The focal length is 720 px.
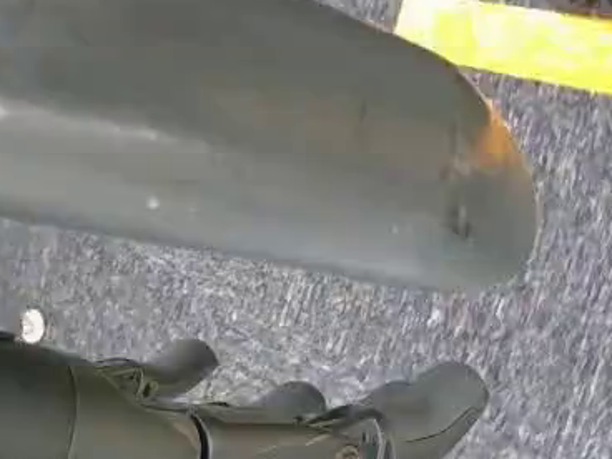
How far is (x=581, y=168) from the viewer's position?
1.837 ft

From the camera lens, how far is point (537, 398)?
0.577 meters

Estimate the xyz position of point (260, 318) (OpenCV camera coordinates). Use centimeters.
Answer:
(-4.6, 8.9, 72.2)

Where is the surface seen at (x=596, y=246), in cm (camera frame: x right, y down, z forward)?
(22.2, 1.3, 55.4)

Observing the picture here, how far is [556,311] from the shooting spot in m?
0.570

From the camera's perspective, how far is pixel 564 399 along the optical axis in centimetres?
56.7

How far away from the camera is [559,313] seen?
22.40 inches

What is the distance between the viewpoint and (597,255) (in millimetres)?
554

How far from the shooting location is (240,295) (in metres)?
0.733

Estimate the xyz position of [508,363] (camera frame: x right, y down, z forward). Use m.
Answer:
(0.164, 0.109, 0.590)

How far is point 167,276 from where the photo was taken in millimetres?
787

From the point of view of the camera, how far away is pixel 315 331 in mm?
687
